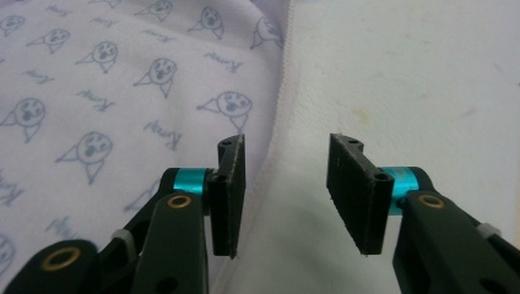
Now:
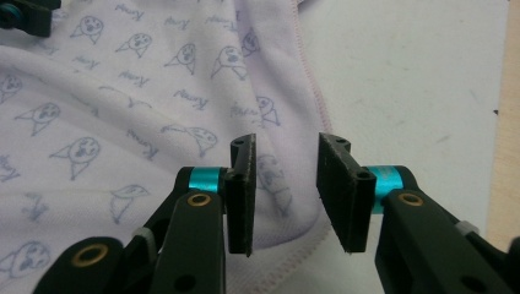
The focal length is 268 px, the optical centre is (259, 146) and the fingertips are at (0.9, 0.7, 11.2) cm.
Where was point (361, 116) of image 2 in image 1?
[381, 90]
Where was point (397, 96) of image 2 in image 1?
[419, 69]
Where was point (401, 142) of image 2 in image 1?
[425, 116]
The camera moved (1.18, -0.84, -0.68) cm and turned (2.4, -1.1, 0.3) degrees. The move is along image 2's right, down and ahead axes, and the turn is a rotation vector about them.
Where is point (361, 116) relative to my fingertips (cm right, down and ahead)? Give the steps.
Match in image 1: (381, 90)
Lens distortion: small
Without the rotation = (381, 90) rotated by (-2.4, 1.1, -0.3) degrees = (386, 101)
Shift in x = 386 - 361 = 25 px
Pixels from centre = 386 - 259 = 127 px
Depth = (focal length · move right - pixels from centre · move ahead) / shift = (268 · 1.18 - 127 · (-0.68)) / 25 = (316.24 - (-86.36)) / 25 = 402.6 / 25 = 16.1 cm
Right of the camera = (x - centre x) · depth / focal length = (361 - 259) · 16.1 / 268 = 6.1 cm
Down from the camera = (y - centre y) · depth / focal length = (116 - 146) · 16.1 / 268 = -1.8 cm
Offset = (right, down, depth) - fingertips = (6.1, -1.8, 16.1) - (0.9, 0.7, 11.2) = (5.2, -2.5, 4.9) cm
Between the fingers? no
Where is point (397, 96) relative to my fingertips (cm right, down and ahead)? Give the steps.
Match in image 1: (419, 69)
Lens distortion: small
Without the rotation = (419, 69) rotated by (-2.4, 1.1, -0.3) degrees = (424, 79)
Shift in x = 424 - 397 = 27 px
Pixels from centre = 424 - 259 = 165 px
Depth = (focal length · move right - pixels from centre · move ahead) / shift = (268 · 1.18 - 165 · (-0.68)) / 27 = (316.24 - (-112.2)) / 27 = 428.44 / 27 = 15.9 cm
Right of the camera = (x - centre x) · depth / focal length = (397 - 259) · 15.9 / 268 = 8.2 cm
Down from the camera = (y - centre y) · depth / focal length = (96 - 146) · 15.9 / 268 = -3.0 cm
Offset = (right, down, depth) - fingertips = (8.2, -3.0, 15.9) - (0.9, 0.7, 11.2) = (7.3, -3.7, 4.7) cm
Between the fingers? no
